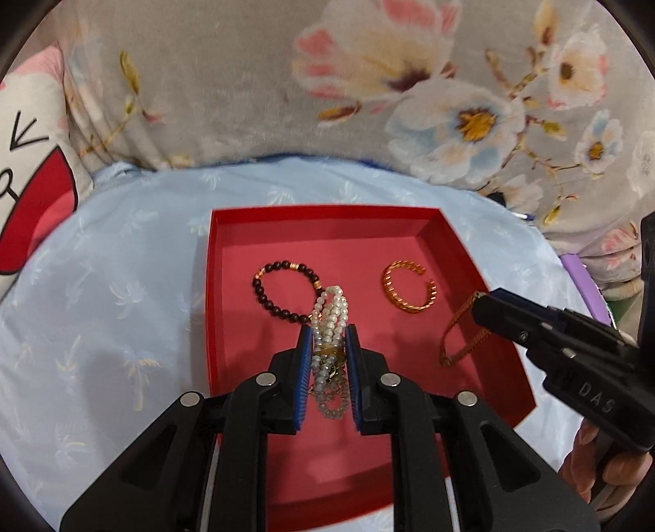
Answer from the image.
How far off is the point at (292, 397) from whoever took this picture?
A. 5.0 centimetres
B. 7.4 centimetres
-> B
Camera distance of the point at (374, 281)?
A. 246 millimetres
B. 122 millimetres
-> A
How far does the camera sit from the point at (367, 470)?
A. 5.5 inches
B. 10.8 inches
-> A
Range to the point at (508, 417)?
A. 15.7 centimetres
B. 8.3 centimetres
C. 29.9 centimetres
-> A
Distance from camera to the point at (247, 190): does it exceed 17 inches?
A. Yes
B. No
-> B
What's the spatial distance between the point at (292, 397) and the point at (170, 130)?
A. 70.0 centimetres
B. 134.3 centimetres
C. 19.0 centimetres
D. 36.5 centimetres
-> D
